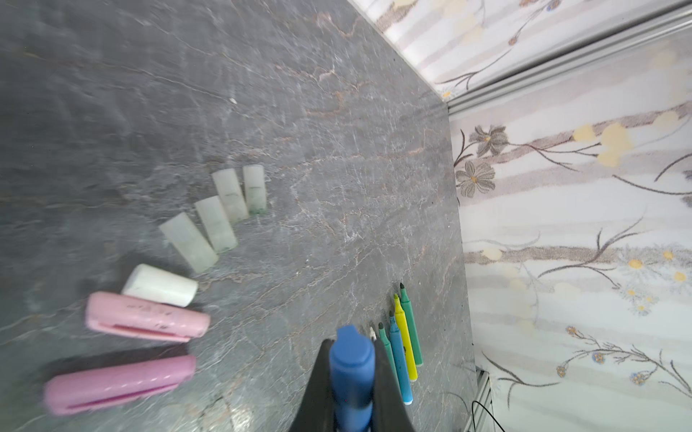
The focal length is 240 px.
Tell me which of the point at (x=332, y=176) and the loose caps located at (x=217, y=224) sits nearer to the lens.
the loose caps located at (x=217, y=224)

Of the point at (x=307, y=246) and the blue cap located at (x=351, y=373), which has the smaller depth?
the blue cap located at (x=351, y=373)

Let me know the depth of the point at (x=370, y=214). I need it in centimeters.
32.5 cm

